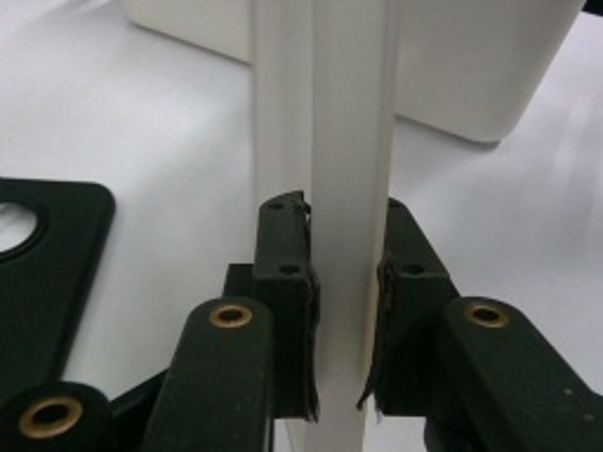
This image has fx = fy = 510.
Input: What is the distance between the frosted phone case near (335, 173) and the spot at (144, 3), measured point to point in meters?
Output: Looks like 0.299 meters.
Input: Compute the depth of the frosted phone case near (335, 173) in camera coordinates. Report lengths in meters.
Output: About 0.075 meters.
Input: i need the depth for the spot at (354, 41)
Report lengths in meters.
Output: Roughly 0.066 meters.
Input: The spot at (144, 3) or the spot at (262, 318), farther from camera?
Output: It's the spot at (144, 3).
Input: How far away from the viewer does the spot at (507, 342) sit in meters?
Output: Somewhere near 0.071 meters.
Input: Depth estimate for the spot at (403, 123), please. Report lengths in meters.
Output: Around 0.297 meters.
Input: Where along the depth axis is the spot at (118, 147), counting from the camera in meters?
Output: It's about 0.265 meters away.
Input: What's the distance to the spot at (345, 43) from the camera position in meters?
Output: Depth: 0.066 meters.
